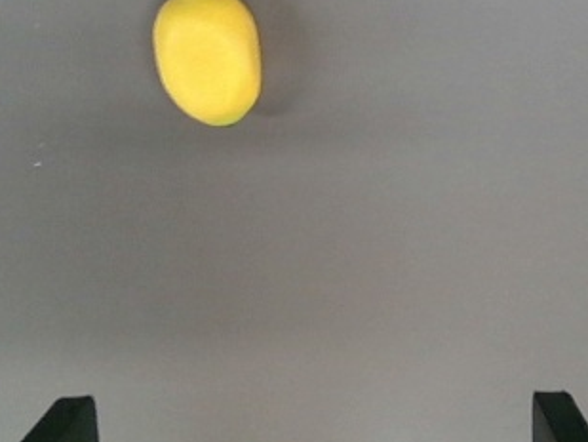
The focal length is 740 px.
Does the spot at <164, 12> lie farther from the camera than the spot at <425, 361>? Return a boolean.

False

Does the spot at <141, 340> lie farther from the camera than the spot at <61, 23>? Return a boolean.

True

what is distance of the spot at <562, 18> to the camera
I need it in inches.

The spot at <562, 18> sits about 17.7in away.

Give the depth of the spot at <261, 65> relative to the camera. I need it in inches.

19.1in from the camera.

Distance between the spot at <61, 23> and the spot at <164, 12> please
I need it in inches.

My estimate is 3.5in.

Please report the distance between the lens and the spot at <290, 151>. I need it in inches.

Depth: 20.0in.

